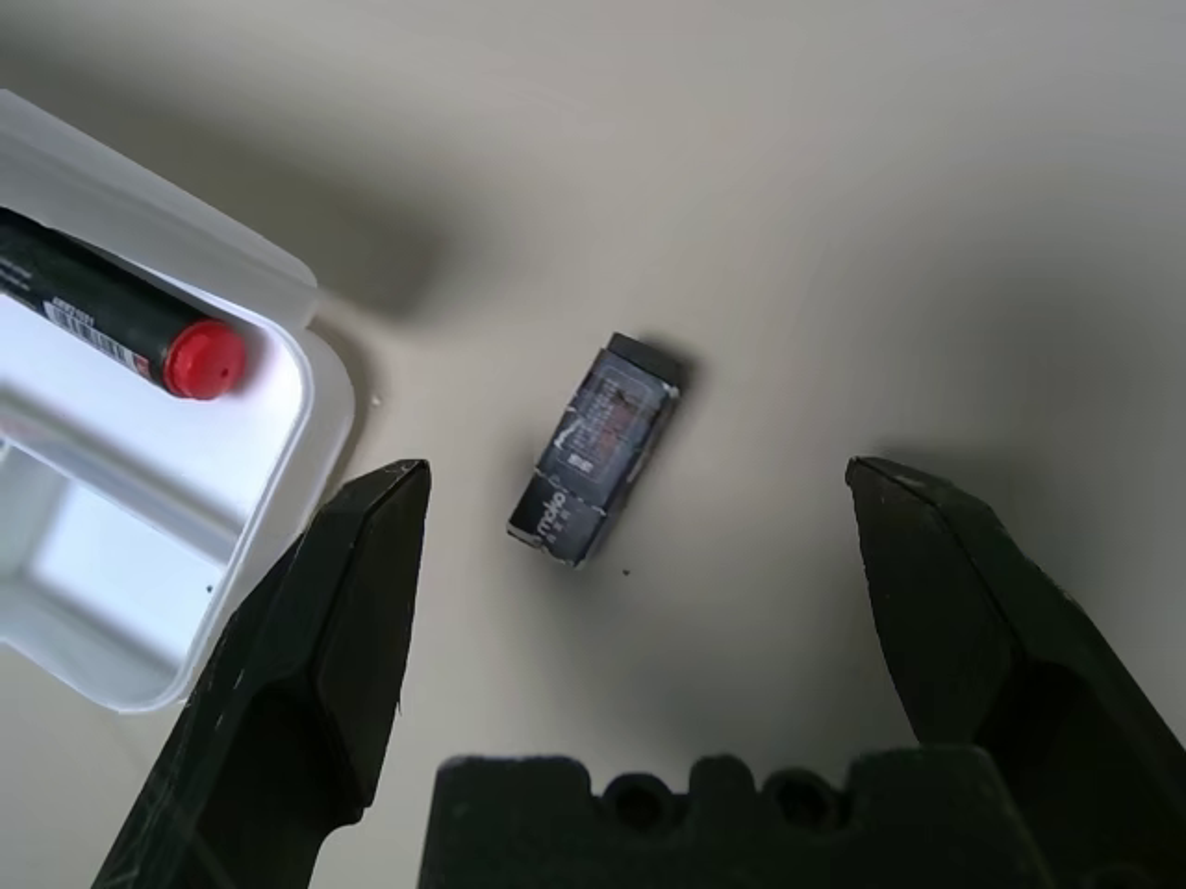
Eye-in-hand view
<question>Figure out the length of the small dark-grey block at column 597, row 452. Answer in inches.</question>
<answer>Around 1.6 inches, longest side.</answer>
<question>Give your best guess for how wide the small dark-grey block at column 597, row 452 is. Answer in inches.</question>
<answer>Approximately 0.7 inches.</answer>
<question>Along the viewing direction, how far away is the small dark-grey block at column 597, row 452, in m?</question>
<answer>It's roughly 0.133 meters from the lens.</answer>
